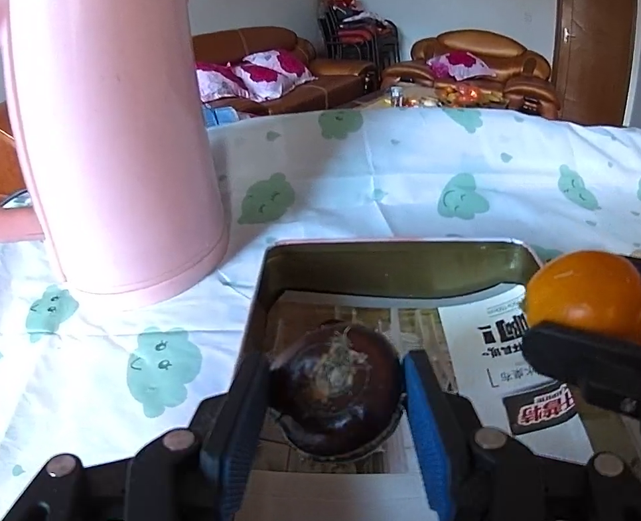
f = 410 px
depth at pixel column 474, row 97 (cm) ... 189
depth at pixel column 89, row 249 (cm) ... 23
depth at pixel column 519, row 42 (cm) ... 308
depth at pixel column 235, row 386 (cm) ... 10
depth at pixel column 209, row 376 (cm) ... 20
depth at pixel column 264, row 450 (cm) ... 16
